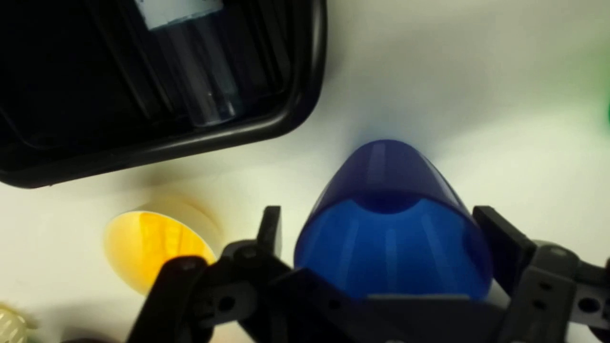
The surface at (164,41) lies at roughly 162 mm from the camera.
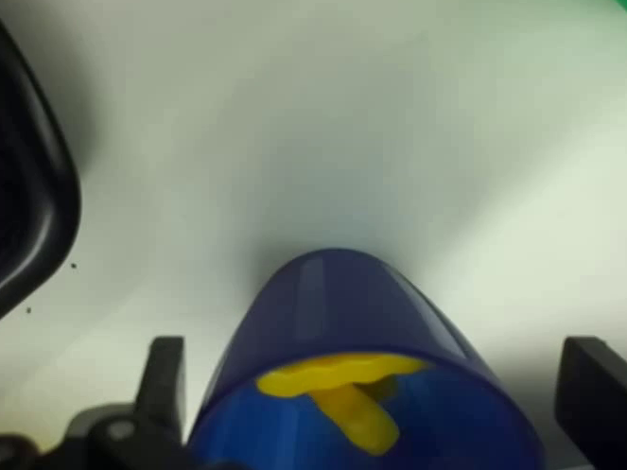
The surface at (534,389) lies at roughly 244 mm from the camera.
